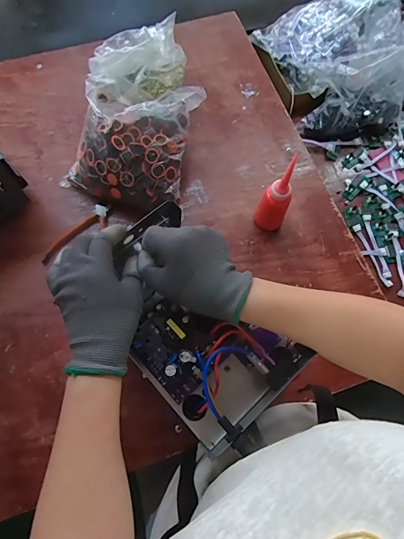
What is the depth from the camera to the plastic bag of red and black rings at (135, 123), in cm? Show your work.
Opposite edges: (173, 13), (135, 208)
Physical size across the view ≈ 33.0 cm
Apparent size = sqrt((173 - 135)^2 + (208 - 13)^2) = 199 px
Focal length ≈ 360 px
Depth = focal length * physical size / apparent size = 360 * 33.0 / 199 = 59.7 cm
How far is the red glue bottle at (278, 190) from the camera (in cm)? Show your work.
Opposite edges: (295, 154), (265, 230)
Physical size across the view ≈ 12.6 cm
Apparent size = sqrt((295 - 265)^2 + (230 - 154)^2) = 82 px
Depth = focal length * physical size / apparent size = 360 * 12.6 / 82 = 55.3 cm
